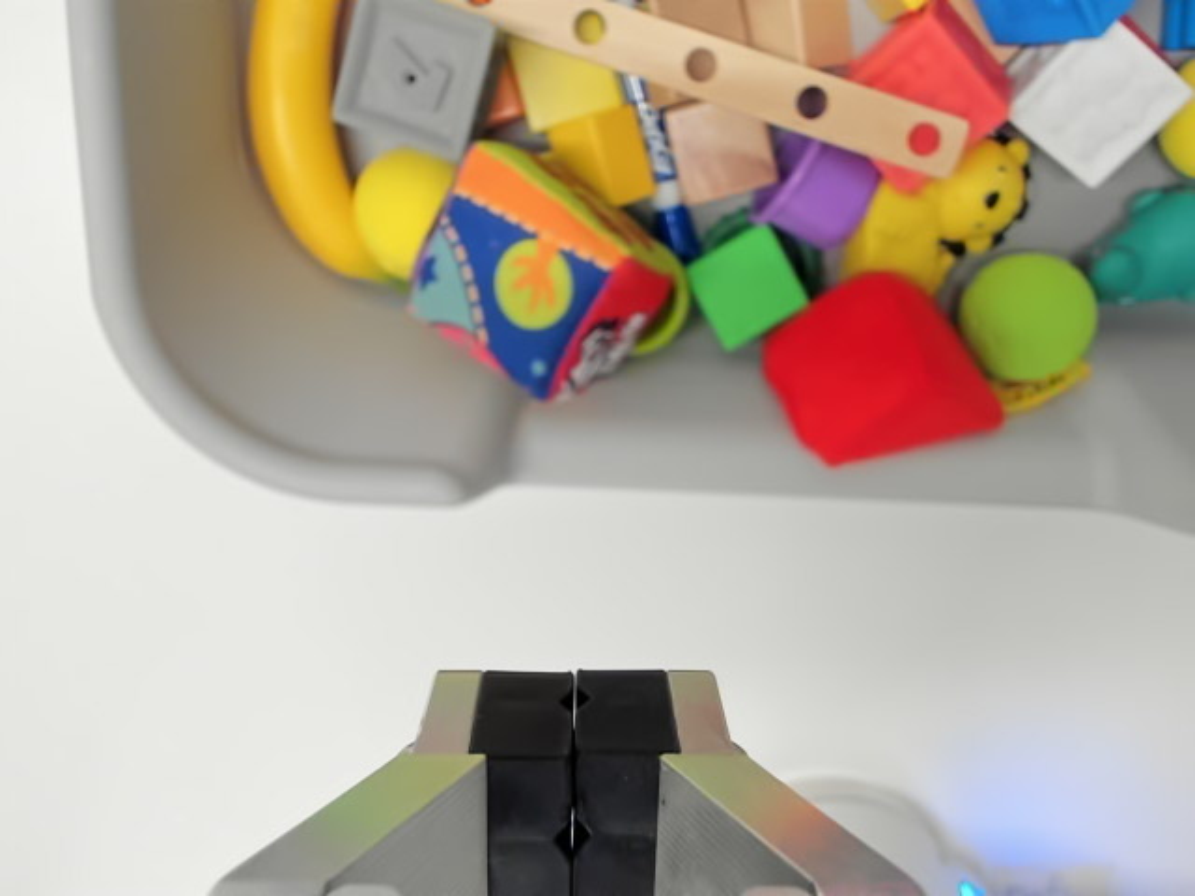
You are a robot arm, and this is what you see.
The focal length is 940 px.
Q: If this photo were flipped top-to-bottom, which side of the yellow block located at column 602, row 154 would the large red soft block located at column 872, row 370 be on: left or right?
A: right
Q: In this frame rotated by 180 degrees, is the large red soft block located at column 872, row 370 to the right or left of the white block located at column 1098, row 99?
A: right
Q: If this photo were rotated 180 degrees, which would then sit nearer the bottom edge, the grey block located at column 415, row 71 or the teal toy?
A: the grey block
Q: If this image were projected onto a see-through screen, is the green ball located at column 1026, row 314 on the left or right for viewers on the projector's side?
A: right
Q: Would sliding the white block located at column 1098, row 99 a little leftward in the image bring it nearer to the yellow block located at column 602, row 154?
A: yes
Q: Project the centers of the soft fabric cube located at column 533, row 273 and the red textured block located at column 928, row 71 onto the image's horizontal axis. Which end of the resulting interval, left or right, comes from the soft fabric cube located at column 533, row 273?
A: left
